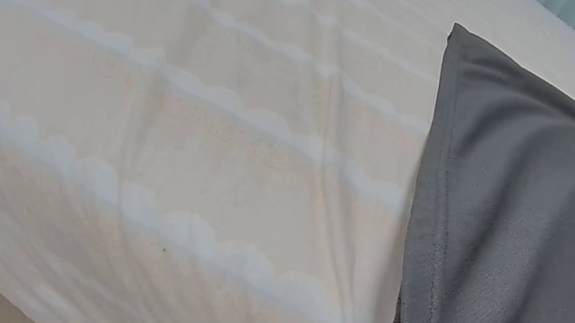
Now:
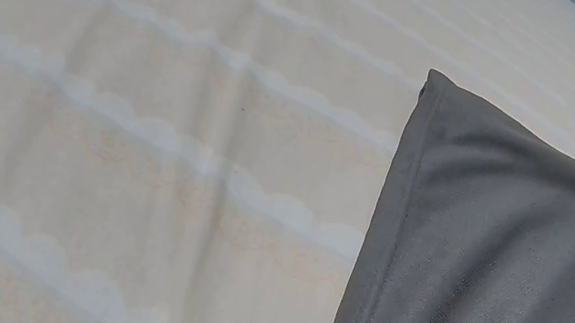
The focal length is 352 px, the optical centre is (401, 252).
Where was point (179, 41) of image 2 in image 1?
[284, 3]
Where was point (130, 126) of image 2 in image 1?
[271, 44]
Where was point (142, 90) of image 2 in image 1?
[271, 26]
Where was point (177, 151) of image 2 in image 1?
[308, 62]
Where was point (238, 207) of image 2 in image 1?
[355, 97]
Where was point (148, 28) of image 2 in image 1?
out of view
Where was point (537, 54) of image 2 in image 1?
[525, 46]
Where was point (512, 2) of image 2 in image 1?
[501, 7]
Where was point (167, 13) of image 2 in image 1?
out of view
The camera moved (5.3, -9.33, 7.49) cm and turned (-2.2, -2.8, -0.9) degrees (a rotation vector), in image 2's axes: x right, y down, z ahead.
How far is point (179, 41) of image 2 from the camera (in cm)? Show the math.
Match in image 1: (284, 3)
Lens distortion: too large to triangulate
Depth ≈ 17.5 cm
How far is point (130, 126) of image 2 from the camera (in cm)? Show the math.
Match in image 1: (271, 44)
Lens distortion: too large to triangulate
Depth ≈ 13.8 cm
